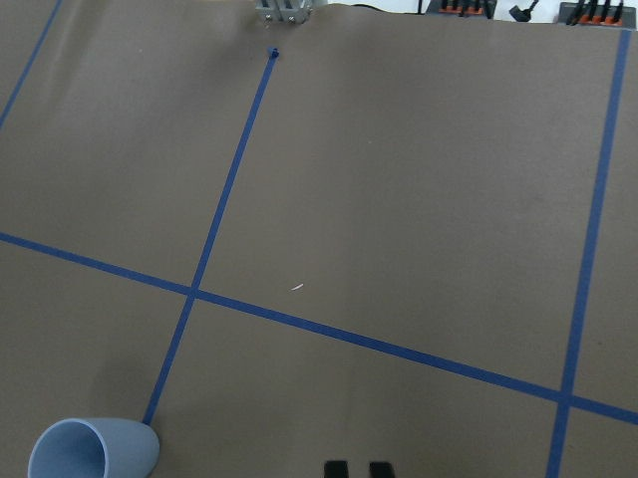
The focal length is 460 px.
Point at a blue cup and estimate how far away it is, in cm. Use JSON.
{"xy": [76, 447], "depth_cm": 44.2}
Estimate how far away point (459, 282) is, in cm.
46.6
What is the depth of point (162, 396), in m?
0.50
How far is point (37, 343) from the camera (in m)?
0.56
